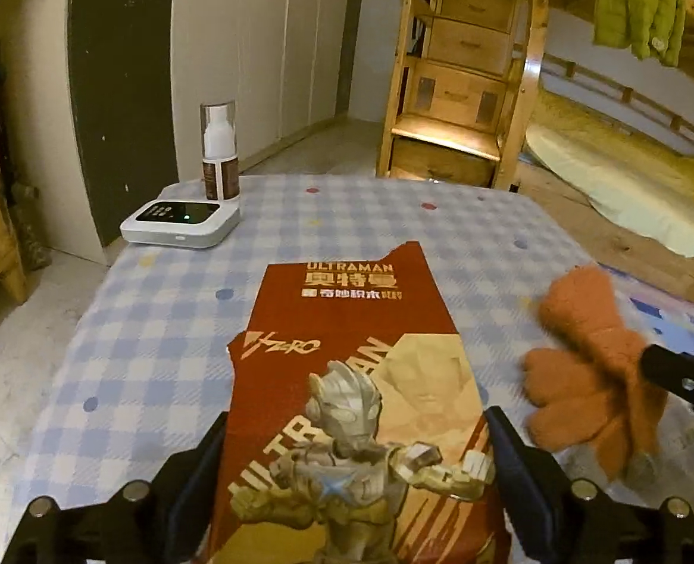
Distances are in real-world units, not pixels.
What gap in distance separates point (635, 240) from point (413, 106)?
42.11 inches

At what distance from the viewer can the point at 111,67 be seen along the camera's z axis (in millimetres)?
697

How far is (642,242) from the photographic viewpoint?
1.066 meters

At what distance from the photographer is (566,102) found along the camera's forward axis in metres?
1.840

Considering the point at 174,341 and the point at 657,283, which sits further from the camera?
the point at 657,283

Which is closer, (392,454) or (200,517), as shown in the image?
(200,517)

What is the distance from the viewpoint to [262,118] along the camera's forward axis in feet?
5.055

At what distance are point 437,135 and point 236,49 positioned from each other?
0.842 metres

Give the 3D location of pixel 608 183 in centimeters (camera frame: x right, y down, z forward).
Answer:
(90.2, -37.4, 101.4)

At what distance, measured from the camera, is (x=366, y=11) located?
209.5 cm

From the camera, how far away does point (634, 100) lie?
175.8 cm

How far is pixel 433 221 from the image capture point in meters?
0.323

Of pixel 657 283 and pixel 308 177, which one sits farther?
pixel 657 283

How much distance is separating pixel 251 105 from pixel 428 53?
937mm

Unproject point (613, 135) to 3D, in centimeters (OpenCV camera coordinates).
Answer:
(162.4, -97.1, 170.1)

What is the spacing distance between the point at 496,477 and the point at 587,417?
10.0 centimetres

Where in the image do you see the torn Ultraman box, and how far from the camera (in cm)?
[361,446], 9.5 cm

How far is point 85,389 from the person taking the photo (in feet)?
0.494
